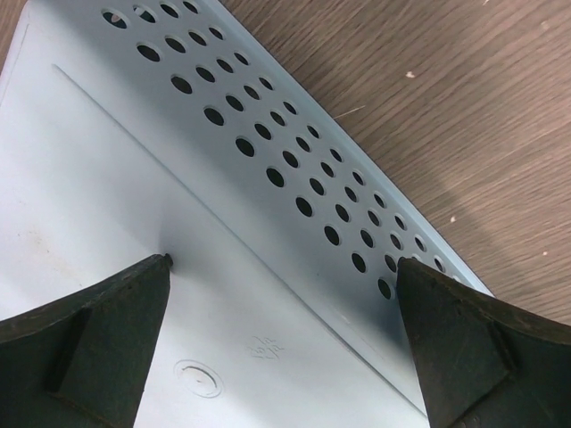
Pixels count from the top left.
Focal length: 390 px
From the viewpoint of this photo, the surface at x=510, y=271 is 0.193 m away.
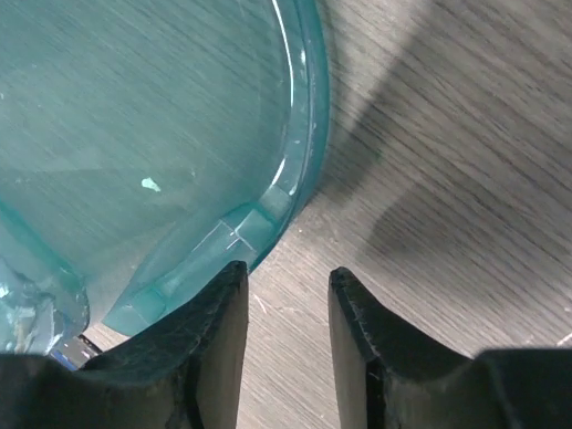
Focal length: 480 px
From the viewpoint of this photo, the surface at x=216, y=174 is 0.165 m away.
